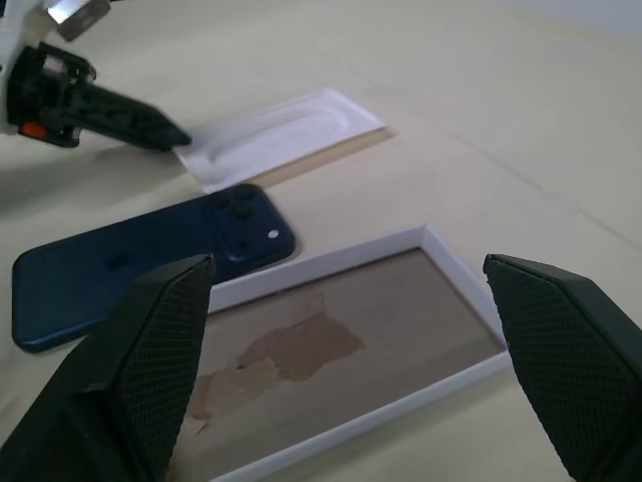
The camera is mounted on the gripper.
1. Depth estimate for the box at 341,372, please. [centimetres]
18.4 cm
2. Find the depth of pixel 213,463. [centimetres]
15.8 cm
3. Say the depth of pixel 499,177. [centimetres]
28.6 cm
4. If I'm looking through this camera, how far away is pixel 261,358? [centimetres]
19.3 cm
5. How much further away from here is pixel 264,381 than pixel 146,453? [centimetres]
12.1 cm
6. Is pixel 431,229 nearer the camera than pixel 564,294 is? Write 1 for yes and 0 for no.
0
